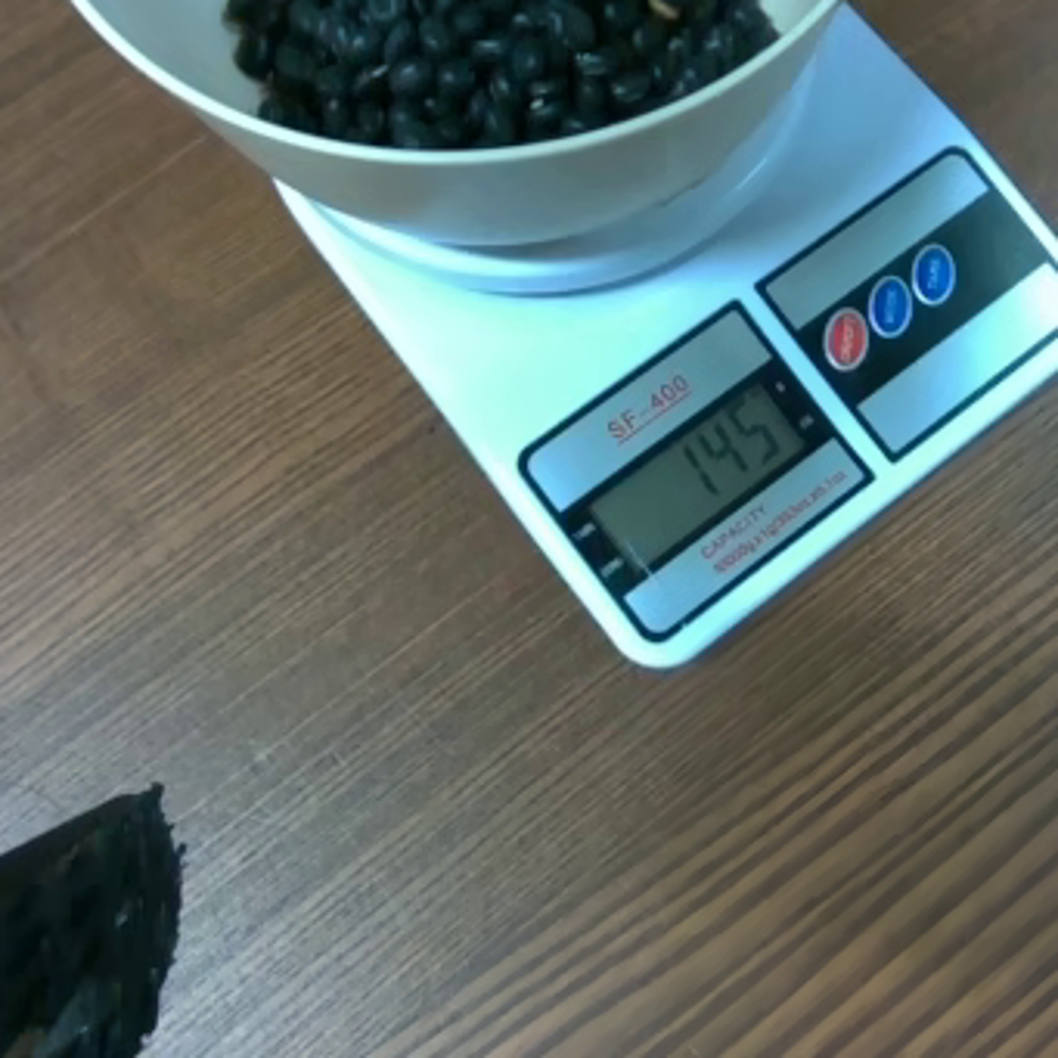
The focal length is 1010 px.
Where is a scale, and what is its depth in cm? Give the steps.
Pixel: (712, 373)
Opposite edges: (466, 440), (926, 86)
Size in the image = √((926 - 466)² + (440 - 86)²) = 580 px
Actual size ≈ 15.0 cm
Depth = focal length · actual size / size in the image = 1010 · 15.0 / 580 = 26.1 cm
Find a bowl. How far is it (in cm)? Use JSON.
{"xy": [519, 193], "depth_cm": 18.1}
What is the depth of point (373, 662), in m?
0.25
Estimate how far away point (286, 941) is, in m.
0.23
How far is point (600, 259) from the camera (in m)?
0.23
